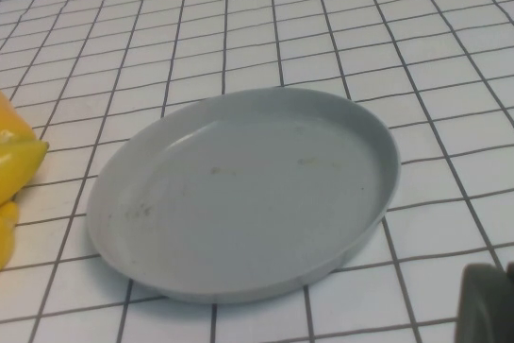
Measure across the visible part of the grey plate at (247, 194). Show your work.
Actual span: about 18.7 cm
Edges: (88, 230), (399, 162)
Span in the image = sqrt((399 - 88)^2 + (230 - 162)^2) = 318 px
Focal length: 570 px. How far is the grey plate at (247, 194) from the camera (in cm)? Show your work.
Depth = focal length * actual span / span in the image = 570 * 18.7 / 318 = 33.5 cm
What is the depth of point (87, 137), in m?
0.445
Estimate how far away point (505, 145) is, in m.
0.359
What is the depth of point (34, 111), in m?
0.491
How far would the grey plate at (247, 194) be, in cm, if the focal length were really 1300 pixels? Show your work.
Depth = focal length * actual span / span in the image = 1300 * 18.7 / 318 = 76.4 cm
